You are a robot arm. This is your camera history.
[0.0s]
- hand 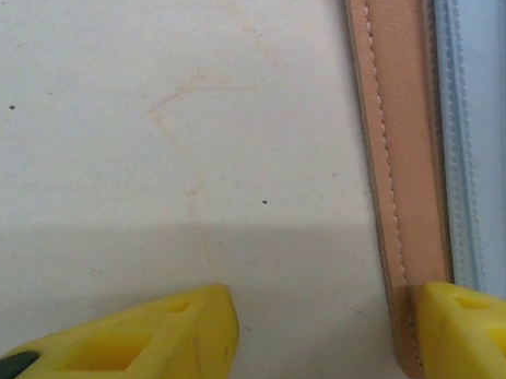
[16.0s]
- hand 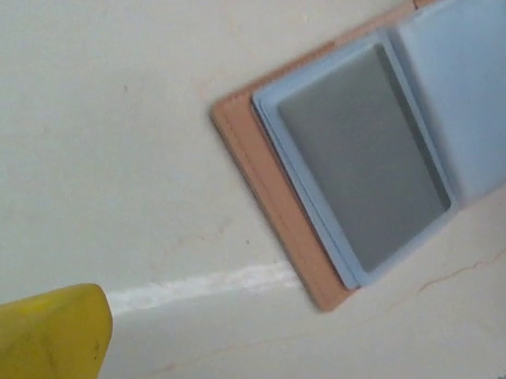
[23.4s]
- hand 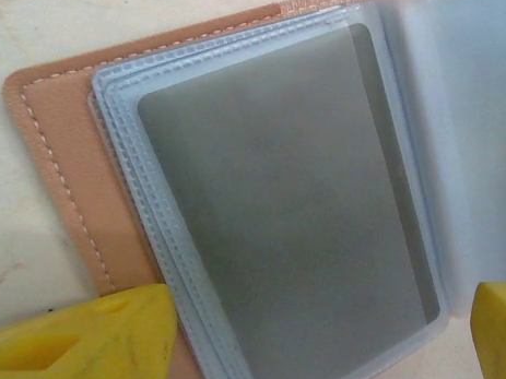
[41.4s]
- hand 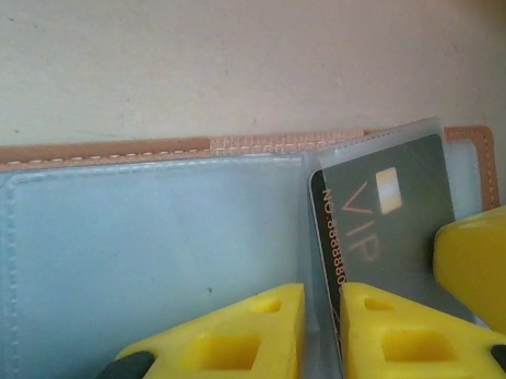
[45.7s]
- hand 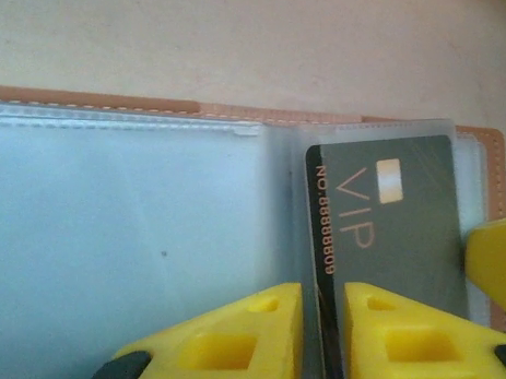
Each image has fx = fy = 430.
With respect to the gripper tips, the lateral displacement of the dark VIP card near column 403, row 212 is 0.8 in right.
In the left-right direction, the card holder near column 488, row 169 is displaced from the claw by 2.2 in right.
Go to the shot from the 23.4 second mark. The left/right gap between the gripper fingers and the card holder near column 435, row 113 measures 1.1 in right.
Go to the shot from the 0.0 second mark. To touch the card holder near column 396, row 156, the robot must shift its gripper 0.6 in right, 1.2 in up and 0.4 in forward.
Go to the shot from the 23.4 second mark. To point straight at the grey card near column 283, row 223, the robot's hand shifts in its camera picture up.
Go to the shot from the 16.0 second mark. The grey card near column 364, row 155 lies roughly 3.7 in from the fingertips.
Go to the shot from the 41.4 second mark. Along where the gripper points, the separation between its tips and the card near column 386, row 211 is 1.0 in.
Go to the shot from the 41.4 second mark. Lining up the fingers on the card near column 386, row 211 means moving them 0.7 in right and 0.3 in up.
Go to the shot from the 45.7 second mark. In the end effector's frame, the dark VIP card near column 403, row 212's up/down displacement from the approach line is 0.3 in up.
